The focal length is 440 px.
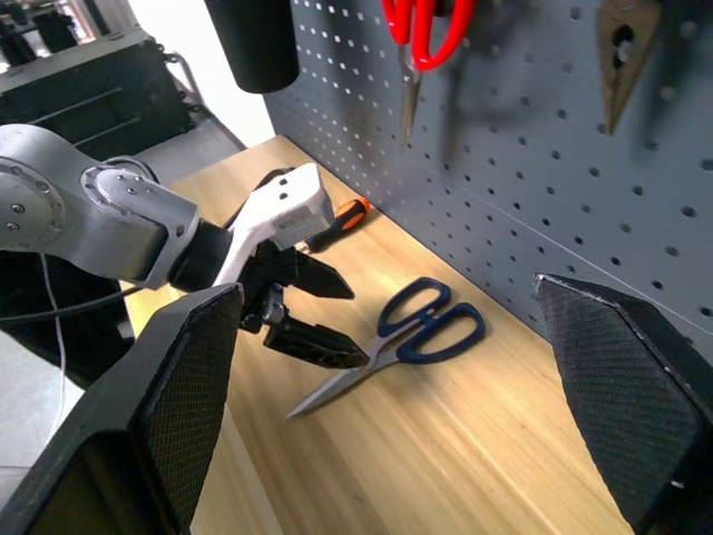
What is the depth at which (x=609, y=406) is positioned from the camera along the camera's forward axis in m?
0.076

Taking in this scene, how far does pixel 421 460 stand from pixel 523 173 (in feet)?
0.650

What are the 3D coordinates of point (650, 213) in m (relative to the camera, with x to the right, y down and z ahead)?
(0.144, -0.025, 0.211)

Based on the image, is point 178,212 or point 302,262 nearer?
point 178,212

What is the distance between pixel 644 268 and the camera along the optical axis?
0.229 metres

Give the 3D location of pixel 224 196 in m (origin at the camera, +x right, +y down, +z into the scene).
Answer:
(-0.173, -0.095, 0.604)

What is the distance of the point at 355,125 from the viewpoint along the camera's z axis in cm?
45.1

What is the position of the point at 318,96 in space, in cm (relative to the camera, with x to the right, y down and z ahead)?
(-3.7, -19.4, 50.2)

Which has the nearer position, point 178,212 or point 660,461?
point 660,461

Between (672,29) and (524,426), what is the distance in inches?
9.36

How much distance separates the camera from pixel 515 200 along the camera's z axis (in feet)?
0.955

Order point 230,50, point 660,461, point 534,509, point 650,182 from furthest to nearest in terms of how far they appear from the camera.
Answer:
point 230,50
point 534,509
point 650,182
point 660,461

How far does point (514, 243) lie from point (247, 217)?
0.617 ft

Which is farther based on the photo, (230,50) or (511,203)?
(230,50)

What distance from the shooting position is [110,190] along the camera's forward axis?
0.240 m

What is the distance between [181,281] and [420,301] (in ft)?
0.694

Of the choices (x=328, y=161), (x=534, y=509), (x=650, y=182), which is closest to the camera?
(x=650, y=182)

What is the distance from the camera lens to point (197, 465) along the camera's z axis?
0.074 metres

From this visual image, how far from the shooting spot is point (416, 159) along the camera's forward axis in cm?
37.9

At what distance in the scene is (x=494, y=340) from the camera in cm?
35.3

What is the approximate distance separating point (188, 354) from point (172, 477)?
1.8cm

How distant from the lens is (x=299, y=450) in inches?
12.42

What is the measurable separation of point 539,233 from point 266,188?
17.8 centimetres
